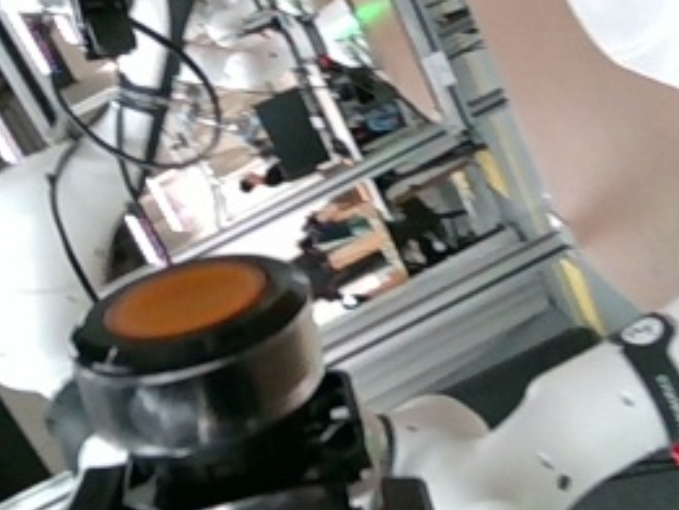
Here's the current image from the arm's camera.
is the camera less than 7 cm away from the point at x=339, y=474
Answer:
No
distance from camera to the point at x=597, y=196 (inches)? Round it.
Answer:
54 in
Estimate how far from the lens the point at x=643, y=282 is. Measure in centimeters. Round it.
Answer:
134 cm
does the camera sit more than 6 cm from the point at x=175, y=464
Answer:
Yes
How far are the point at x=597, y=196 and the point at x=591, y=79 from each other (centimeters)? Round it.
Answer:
26 cm
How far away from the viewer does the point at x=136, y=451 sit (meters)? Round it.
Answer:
0.14 m
